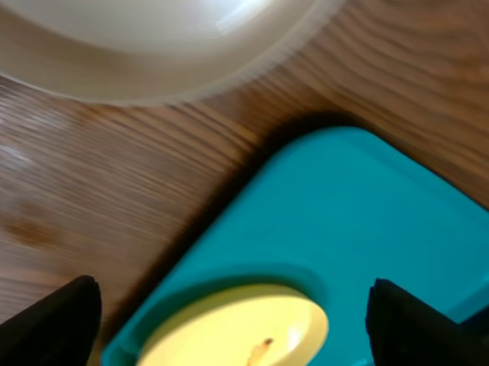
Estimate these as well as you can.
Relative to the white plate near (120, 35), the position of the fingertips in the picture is lower.
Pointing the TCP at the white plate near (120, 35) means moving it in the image up.
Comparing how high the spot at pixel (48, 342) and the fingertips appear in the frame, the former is lower.
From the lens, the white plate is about 6.1 inches away.
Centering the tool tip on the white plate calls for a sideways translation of 2.0 inches left.
